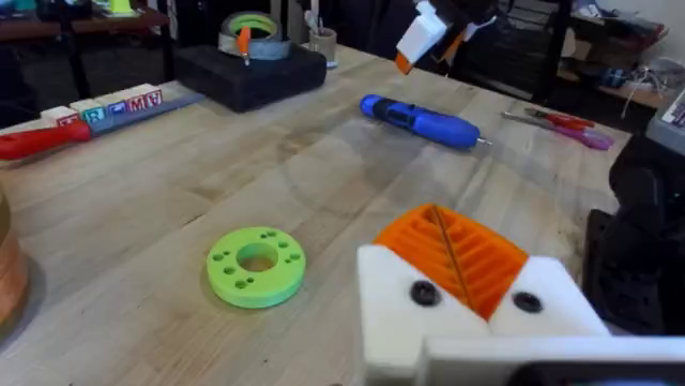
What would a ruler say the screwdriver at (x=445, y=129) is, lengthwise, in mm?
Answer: roughly 234 millimeters
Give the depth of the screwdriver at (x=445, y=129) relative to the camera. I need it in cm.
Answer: roughly 61 centimeters
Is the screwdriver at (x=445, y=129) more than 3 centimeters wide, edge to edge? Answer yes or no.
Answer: yes
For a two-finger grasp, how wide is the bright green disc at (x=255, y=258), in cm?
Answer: roughly 9 centimeters
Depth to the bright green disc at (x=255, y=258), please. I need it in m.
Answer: roughly 0.38 meters
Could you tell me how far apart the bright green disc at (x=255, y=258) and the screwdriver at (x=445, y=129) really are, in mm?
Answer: roughly 382 millimeters
